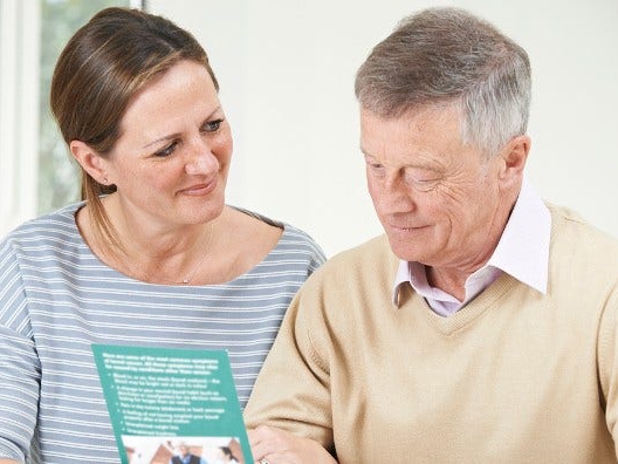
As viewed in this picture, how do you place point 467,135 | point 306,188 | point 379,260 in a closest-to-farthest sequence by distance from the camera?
point 467,135
point 379,260
point 306,188

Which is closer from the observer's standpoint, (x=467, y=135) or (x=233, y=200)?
(x=467, y=135)

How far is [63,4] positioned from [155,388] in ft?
9.98

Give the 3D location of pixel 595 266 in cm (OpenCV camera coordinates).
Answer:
(39, 5, 177)

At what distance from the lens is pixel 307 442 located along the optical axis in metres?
1.94

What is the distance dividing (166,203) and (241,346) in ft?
0.89

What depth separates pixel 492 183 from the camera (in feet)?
5.76

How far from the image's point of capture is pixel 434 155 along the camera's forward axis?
169cm

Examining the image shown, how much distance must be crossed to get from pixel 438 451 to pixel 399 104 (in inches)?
20.1

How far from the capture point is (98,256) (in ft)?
7.46

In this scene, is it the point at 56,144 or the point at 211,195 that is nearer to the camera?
the point at 211,195

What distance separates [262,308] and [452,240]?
1.74 feet

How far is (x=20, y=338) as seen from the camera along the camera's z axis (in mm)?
2150

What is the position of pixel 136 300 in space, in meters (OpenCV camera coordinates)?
(-0.30, 0.12, 2.23)

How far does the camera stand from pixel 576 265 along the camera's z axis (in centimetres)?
178

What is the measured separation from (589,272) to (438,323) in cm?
23

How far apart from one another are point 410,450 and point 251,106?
248 centimetres

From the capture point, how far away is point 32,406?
2125 mm

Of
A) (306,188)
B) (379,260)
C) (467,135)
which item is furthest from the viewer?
(306,188)

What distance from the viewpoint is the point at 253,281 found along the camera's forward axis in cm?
224

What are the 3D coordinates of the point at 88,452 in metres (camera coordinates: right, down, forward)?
(-0.37, 0.37, 2.15)

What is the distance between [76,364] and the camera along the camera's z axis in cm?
216

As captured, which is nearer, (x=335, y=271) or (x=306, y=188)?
(x=335, y=271)
